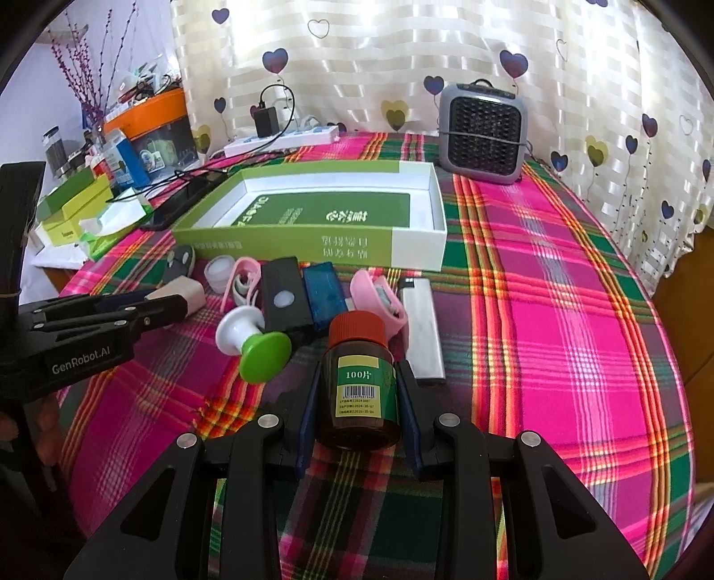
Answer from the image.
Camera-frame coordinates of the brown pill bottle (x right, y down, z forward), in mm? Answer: (1, 37, 85)
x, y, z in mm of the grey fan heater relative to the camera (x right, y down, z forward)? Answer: (155, -220, 257)
